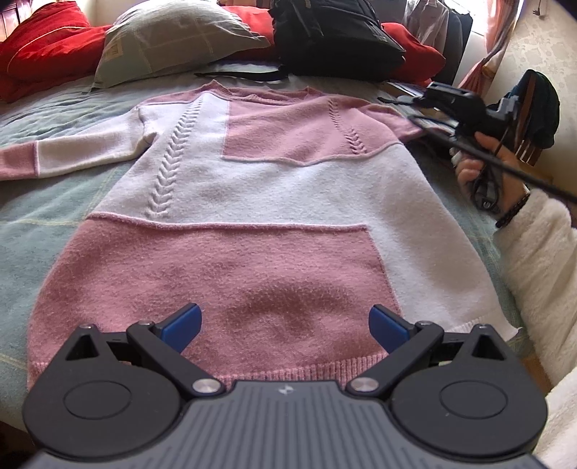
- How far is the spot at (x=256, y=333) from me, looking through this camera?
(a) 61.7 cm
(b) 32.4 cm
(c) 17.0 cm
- c
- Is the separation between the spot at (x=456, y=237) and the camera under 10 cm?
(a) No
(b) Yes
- a
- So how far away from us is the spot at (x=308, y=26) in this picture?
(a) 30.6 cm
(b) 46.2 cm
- b
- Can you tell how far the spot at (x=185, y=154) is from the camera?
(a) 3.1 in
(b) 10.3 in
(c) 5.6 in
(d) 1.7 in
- b
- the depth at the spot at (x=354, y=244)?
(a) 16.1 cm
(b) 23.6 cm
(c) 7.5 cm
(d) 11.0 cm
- b
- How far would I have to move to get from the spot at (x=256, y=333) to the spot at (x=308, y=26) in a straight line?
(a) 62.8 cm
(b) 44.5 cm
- a
